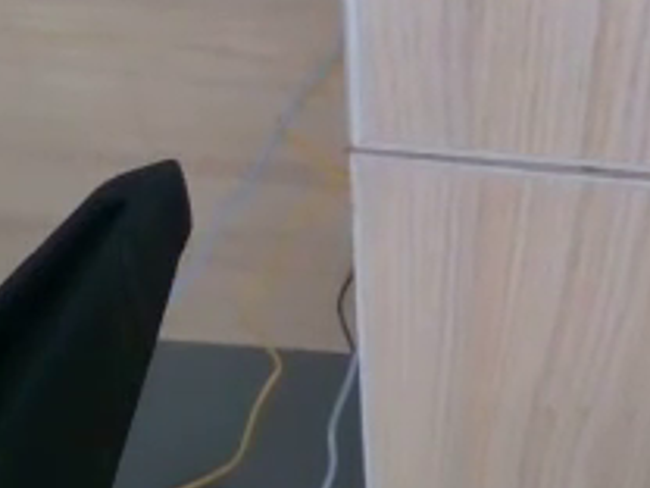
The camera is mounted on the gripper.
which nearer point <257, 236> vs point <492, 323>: point <492, 323>
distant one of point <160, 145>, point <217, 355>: point <217, 355>
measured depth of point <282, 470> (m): 1.2
